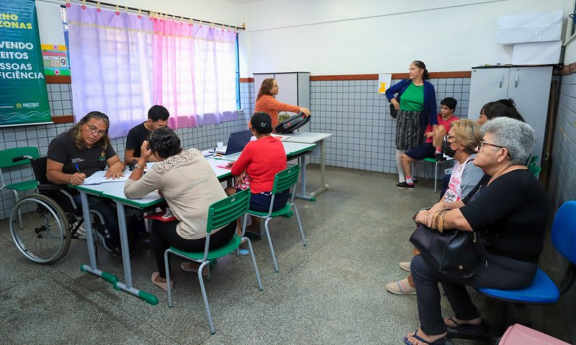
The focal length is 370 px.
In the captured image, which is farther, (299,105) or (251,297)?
(299,105)

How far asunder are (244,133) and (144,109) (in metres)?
1.98

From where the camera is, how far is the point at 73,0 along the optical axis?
13.9ft

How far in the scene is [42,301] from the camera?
2.53 metres

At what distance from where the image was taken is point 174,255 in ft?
10.3

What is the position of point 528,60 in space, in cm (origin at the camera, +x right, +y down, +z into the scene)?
(276, -129, 429)

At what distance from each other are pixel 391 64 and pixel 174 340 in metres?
4.60

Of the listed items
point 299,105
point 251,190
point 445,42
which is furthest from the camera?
point 299,105

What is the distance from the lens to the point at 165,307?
8.02ft

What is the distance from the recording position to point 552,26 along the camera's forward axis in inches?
160

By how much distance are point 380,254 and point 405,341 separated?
3.63 ft

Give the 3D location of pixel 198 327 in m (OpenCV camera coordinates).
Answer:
(-0.54, 0.93, 2.24)

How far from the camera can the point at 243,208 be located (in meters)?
2.49

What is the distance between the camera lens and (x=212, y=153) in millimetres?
3812

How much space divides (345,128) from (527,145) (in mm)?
4366

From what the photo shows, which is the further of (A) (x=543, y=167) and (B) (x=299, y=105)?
(B) (x=299, y=105)

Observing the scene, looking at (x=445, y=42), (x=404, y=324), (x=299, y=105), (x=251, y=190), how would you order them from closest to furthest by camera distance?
(x=404, y=324) → (x=251, y=190) → (x=445, y=42) → (x=299, y=105)

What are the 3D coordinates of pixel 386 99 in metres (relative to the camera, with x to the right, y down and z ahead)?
(1.45, -1.07, 5.53)

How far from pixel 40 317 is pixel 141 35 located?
3794 millimetres

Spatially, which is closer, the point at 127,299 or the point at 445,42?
the point at 127,299

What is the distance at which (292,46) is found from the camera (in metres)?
6.23

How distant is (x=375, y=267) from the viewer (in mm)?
2941

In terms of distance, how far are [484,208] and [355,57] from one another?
4419 millimetres
